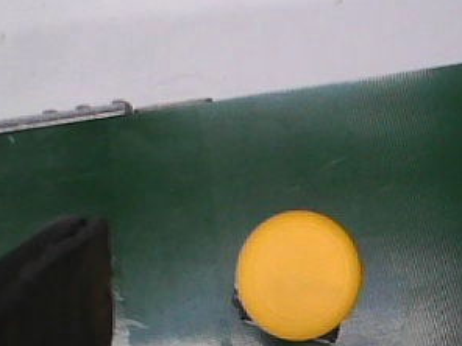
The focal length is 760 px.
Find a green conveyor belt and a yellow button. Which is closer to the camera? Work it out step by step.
Green conveyor belt: at (461, 172), depth ≈ 32.1 cm
Yellow button: at (298, 281), depth ≈ 21.8 cm
Comparison: 21.8 < 32.1
Answer: yellow button
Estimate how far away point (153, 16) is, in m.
0.41
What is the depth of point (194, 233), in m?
0.30
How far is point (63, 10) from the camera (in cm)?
40.3
